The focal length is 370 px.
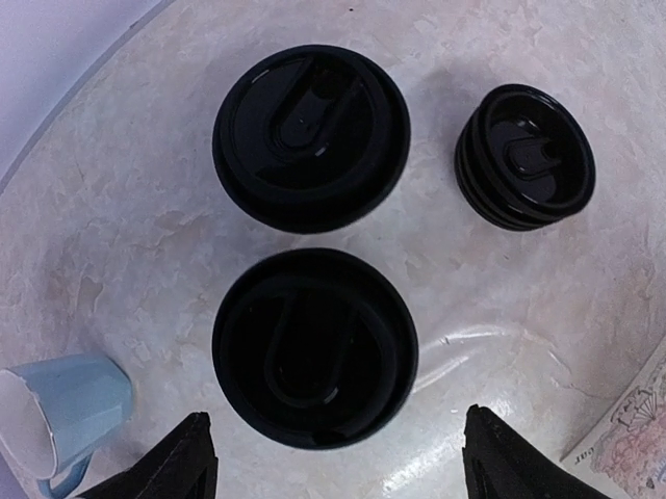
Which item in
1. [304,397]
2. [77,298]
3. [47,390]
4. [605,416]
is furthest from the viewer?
[77,298]

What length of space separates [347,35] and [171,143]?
172mm

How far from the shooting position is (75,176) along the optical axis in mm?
292

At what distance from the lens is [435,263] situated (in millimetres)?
251

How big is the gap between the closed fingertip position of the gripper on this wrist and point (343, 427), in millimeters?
59

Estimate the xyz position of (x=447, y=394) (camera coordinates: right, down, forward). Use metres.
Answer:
(0.083, 0.105, 0.245)

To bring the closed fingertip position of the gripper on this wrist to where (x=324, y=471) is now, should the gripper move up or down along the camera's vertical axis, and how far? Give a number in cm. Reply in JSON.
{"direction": "down", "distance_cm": 12.2}

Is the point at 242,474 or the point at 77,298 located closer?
the point at 242,474

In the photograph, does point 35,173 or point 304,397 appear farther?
point 35,173

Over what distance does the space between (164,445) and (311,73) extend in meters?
0.14

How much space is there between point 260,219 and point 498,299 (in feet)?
0.60

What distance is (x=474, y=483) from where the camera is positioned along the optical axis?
3.25 inches

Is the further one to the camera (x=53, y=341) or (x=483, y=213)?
(x=53, y=341)

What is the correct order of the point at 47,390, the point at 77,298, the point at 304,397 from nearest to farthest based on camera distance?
the point at 304,397
the point at 47,390
the point at 77,298

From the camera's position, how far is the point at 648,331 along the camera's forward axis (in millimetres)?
226

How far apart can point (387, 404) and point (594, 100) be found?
0.29 m

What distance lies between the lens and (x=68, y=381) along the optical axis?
7.91 inches

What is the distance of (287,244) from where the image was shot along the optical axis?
0.869 ft

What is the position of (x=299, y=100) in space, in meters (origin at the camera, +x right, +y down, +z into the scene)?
(-0.015, -0.063, 0.146)

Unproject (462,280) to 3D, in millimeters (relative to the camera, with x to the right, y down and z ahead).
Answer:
(91, 21, 249)

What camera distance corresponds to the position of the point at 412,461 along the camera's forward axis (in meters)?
0.24

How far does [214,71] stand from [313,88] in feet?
0.60

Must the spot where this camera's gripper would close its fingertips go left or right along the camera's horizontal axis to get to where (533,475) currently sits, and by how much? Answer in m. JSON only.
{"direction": "right", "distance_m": 0.039}

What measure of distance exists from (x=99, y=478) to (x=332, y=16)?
50.2 cm

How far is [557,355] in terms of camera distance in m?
0.24

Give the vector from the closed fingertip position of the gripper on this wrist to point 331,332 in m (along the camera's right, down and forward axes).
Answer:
(-0.002, -0.018, 0.048)

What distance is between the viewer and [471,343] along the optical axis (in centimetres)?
24.5
